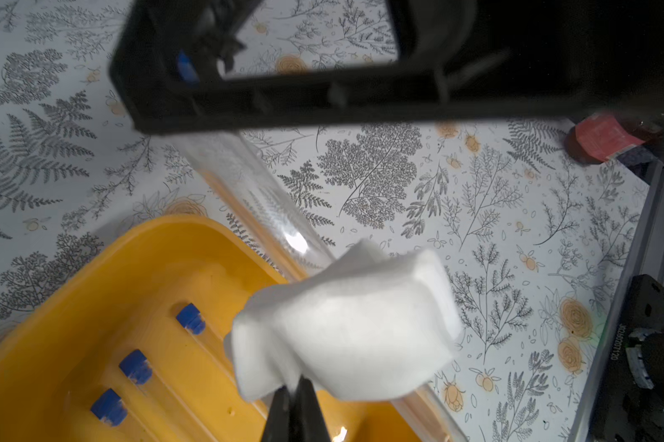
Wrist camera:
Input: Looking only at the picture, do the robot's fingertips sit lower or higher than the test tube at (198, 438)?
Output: higher
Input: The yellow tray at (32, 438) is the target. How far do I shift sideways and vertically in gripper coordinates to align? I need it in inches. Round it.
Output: left by 6, down by 3
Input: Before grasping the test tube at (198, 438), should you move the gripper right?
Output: no
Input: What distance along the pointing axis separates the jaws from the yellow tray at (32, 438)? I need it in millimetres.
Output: 29
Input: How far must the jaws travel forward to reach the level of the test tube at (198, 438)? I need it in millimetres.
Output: 53
